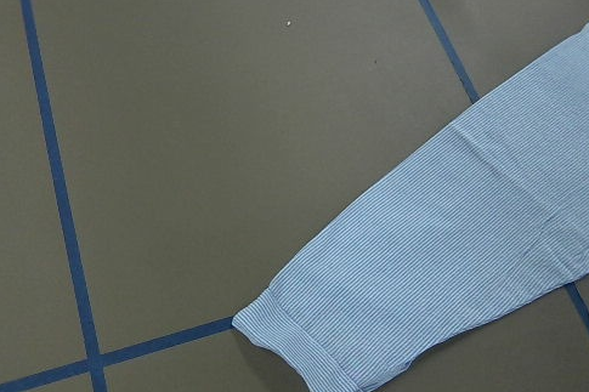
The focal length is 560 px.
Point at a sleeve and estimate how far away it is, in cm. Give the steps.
Location: (534, 187)
Edge pixels: (432, 137), (541, 295)
Size in pixels = √((541 − 432)² + (295 − 137)²) = 192 px
Actual size ≈ 17.1 cm
Distance from the camera = focal length × actual size ÷ size in pixels = 560 × 17.1 ÷ 192 = 49.9 cm
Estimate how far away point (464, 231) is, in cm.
50.2
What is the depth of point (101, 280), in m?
0.464
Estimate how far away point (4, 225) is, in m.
0.476
